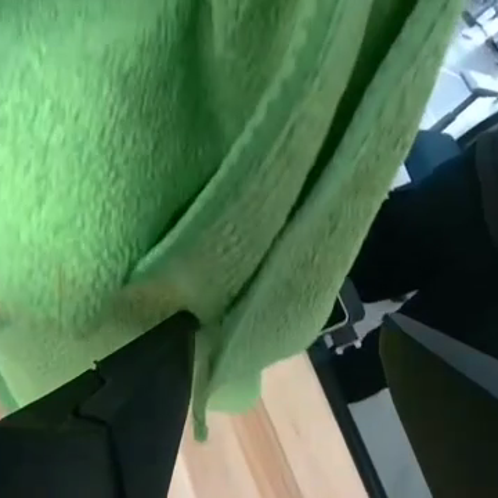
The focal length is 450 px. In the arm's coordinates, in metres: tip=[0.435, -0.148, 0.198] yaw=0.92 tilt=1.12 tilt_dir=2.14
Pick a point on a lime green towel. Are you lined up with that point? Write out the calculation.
Lime green towel: pixel (121, 158)
Where the gripper would land if lowered straight down: (290, 331)
Gap right in the picture: about -0.052 m
Gap up in the picture: about 0.016 m
Picture right, in the arm's axes = (cos(yaw), sin(yaw)) = (cos(0.92), sin(0.92)) = (0.606, 0.796)
Picture up, in the arm's axes = (-sin(yaw), cos(yaw)) = (-0.796, 0.606)
Move = gap right * picture right + gap up * picture up = -0.052 * (0.606, 0.796) + 0.016 * (-0.796, 0.606) = (-0.044, -0.032) m
Target = tip + move = (0.435, -0.148) + (-0.044, -0.032) = (0.391, -0.180) m
Length of the move = sqrt((-0.044)^2 + (-0.032)^2) = 0.054 m
Lined up (within 0.02 m)? 0.054 >= 0.02, so no
